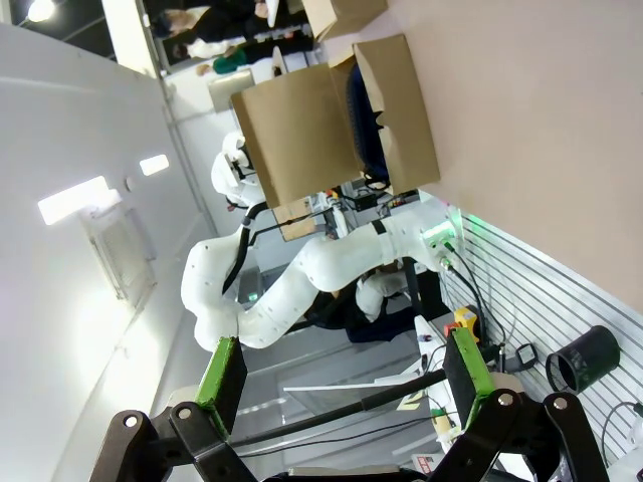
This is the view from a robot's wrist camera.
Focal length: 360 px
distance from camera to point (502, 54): 0.3 m
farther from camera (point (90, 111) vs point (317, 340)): point (317, 340)
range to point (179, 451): 0.1 m
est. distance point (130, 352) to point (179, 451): 2.8 m
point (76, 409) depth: 1.6 m
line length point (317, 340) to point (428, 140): 4.1 m
